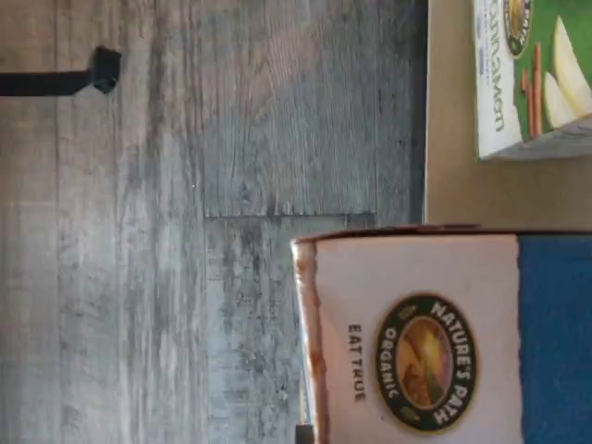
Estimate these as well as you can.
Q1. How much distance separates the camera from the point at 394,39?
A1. Roughly 0.419 metres.

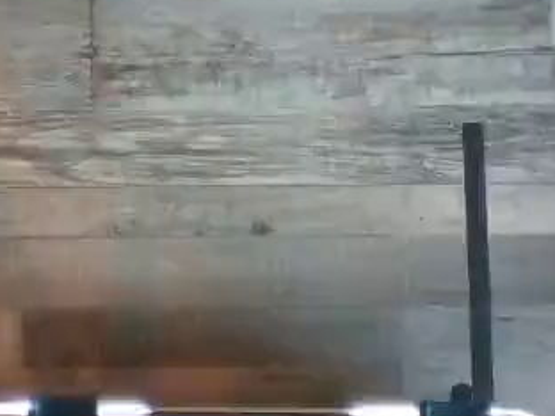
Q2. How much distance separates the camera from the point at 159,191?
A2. Roughly 0.987 metres.

